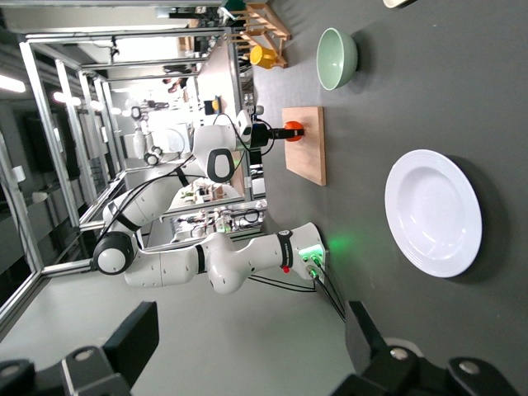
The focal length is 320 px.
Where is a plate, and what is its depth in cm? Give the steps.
Pixel: (433, 213)
Endpoints: (413, 151), (454, 276)
Span in the image = √((454 - 413)² + (276 - 151)²) = 132 px
Actual span ≈ 21.4 cm
Depth = focal length × actual span / span in the image = 320 × 21.4 / 132 = 51.9 cm
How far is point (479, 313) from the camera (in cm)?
51.0
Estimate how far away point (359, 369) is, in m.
0.12
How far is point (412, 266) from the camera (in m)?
0.65
